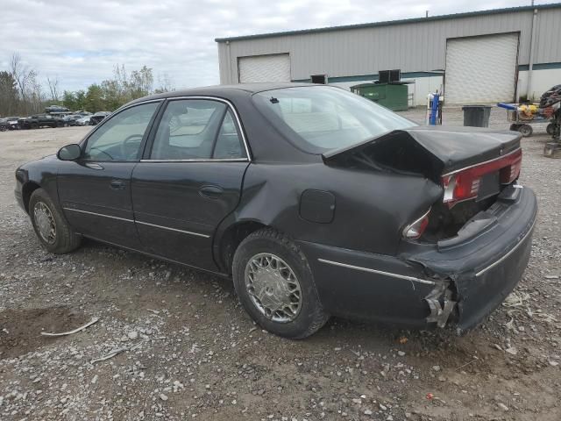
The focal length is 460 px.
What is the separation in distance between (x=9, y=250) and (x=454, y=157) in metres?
4.72

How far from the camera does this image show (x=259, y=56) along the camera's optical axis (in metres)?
34.0

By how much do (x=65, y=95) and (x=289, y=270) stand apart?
262 ft

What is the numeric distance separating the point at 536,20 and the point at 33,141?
29.7 metres

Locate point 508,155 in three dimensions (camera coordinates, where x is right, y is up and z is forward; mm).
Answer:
(1358, 326, 2721)

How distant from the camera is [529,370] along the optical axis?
2.49 meters

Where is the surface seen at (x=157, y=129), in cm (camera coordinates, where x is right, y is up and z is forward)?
(-95, 63, 354)

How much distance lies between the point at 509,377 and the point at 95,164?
345 cm

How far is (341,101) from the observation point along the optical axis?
346 centimetres

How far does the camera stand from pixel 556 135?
1056cm

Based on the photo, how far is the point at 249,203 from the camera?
9.20ft

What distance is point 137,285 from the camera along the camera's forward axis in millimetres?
3861

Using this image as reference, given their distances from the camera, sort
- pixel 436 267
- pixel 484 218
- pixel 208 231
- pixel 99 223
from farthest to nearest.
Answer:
1. pixel 99 223
2. pixel 208 231
3. pixel 484 218
4. pixel 436 267

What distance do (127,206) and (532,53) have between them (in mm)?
31361

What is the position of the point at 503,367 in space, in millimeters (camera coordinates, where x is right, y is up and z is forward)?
(1234, -865, 2529)

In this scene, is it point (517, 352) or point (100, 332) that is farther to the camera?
point (100, 332)

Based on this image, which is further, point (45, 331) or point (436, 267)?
point (45, 331)

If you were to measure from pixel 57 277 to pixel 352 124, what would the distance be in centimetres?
295

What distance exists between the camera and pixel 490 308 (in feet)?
7.92

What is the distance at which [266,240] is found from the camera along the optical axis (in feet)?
9.02

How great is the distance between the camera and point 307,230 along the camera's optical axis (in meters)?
2.53

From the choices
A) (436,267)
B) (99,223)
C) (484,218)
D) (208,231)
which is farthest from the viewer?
(99,223)
